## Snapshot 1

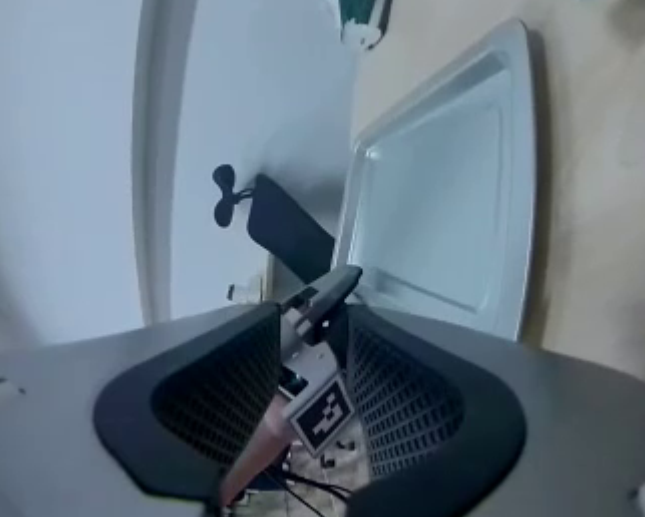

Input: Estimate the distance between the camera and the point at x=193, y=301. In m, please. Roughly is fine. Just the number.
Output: 2.08
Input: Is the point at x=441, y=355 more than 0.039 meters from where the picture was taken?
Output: Yes
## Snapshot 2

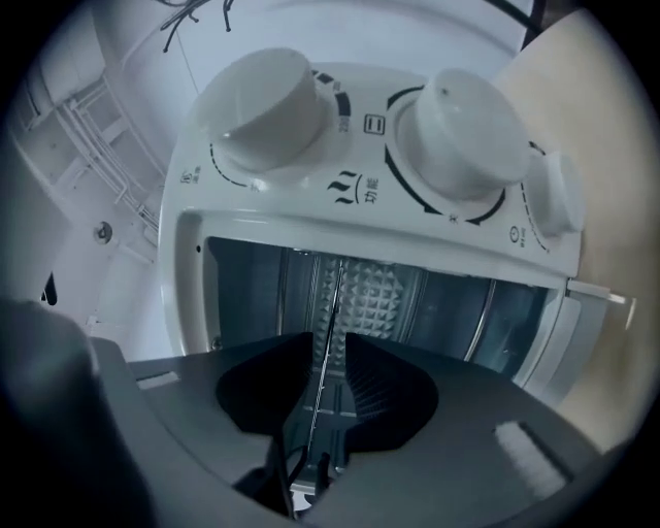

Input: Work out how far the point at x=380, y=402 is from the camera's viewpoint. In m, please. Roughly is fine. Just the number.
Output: 0.06
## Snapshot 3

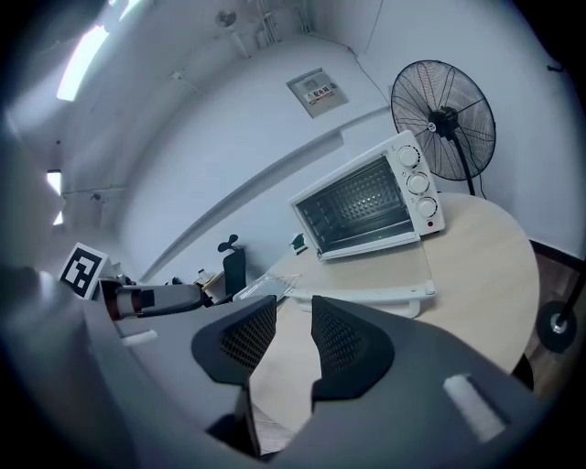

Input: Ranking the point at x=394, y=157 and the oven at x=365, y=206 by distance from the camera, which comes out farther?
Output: oven at x=365, y=206
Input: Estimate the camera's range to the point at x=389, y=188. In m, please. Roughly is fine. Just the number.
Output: 0.48
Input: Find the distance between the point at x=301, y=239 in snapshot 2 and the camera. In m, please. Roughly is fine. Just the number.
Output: 0.05
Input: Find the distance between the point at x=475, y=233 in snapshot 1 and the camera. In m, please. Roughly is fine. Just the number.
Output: 0.19
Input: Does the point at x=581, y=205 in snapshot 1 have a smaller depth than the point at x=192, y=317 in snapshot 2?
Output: No
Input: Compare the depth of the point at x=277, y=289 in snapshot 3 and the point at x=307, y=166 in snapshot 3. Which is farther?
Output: point at x=307, y=166 in snapshot 3
